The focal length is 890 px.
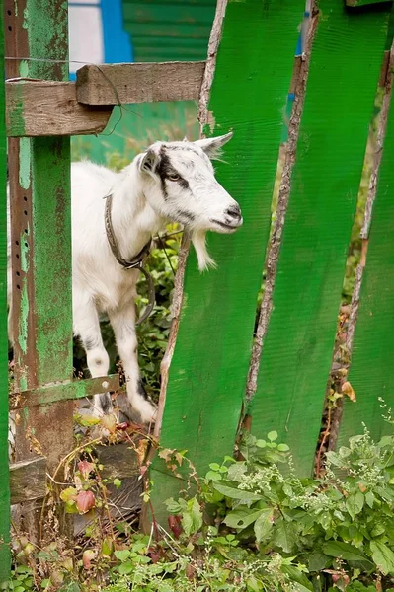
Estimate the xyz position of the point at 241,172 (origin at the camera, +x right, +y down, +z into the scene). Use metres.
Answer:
(0.18, -0.49, 3.53)

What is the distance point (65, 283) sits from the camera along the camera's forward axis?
10.8 feet

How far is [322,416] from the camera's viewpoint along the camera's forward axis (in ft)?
14.2

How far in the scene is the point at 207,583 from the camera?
3.30m

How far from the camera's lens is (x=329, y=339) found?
13.1 feet

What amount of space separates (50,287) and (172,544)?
1.23 m

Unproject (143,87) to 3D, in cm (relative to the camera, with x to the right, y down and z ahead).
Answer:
(-19, -74, 315)

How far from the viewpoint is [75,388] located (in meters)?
3.39

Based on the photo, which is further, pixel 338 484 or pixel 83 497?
pixel 338 484

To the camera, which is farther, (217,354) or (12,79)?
(217,354)

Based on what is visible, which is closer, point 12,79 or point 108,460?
point 12,79

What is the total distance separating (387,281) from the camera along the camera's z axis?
4.12m

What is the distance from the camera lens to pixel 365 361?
4168mm

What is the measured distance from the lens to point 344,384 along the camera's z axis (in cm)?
412

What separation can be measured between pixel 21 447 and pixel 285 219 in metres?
1.41

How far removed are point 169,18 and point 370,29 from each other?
459 cm

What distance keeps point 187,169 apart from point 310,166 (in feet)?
1.67

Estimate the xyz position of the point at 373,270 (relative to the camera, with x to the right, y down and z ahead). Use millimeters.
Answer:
(805, -115, 4062)

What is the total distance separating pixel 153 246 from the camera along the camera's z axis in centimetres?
559

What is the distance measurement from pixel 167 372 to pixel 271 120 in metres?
1.08

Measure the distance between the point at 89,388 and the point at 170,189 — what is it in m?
0.92
